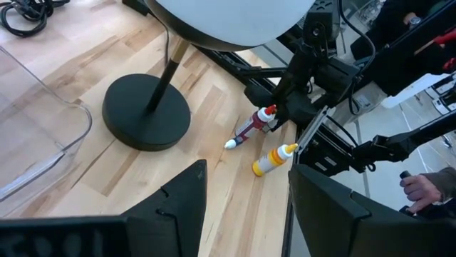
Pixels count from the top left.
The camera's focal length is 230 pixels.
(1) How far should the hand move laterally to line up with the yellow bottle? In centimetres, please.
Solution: Right: 7.7 centimeters
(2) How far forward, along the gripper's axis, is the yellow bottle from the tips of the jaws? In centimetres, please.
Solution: 31.5 centimeters
